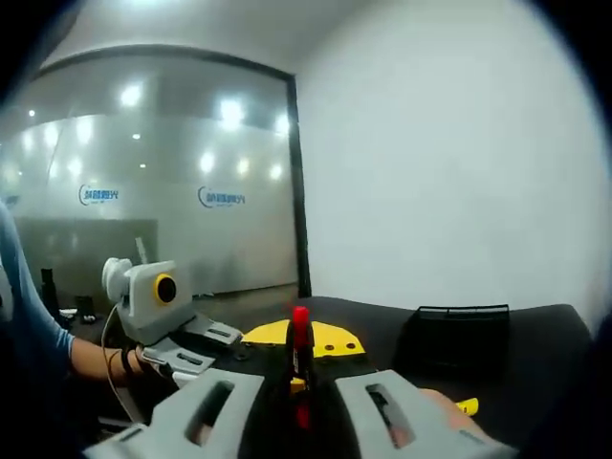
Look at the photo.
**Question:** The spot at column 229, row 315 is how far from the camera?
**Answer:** 74 cm.

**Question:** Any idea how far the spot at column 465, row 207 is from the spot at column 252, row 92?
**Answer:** 128 cm.

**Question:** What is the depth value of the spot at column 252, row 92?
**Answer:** 105 cm.

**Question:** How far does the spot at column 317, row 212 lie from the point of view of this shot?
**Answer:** 104 cm.

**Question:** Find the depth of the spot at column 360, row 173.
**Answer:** 82 cm.

